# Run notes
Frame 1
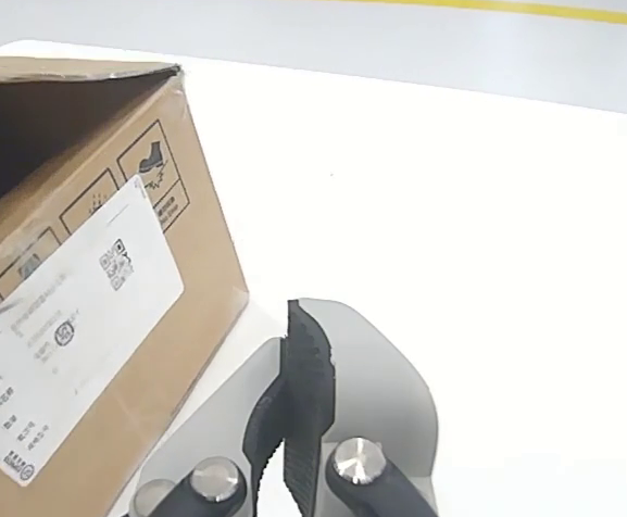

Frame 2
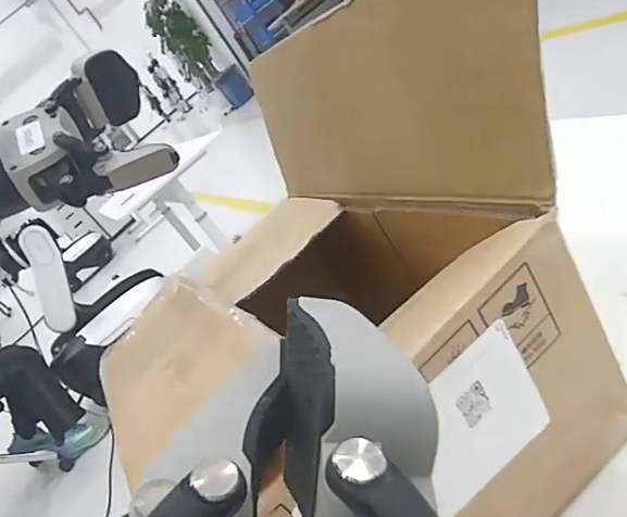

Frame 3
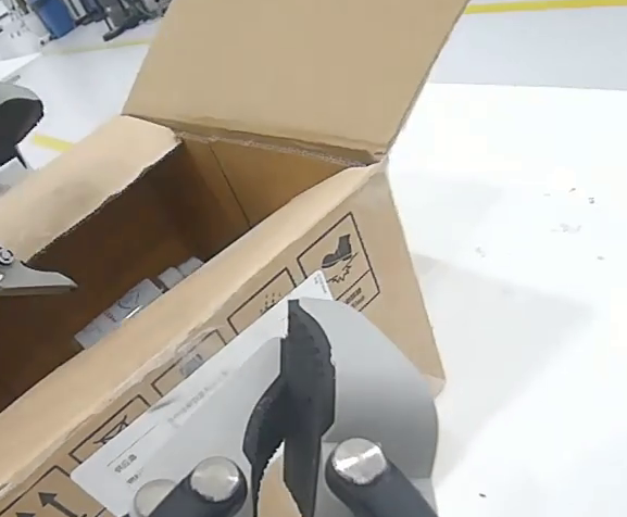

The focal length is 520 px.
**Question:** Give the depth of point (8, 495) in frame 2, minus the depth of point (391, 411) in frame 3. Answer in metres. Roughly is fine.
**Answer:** 2.11 meters.

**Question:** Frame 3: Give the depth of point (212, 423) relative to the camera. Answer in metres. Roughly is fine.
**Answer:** 0.10 meters.

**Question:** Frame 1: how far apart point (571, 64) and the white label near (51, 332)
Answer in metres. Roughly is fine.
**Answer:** 1.93 meters.

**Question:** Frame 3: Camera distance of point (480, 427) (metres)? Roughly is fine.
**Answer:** 0.29 meters.

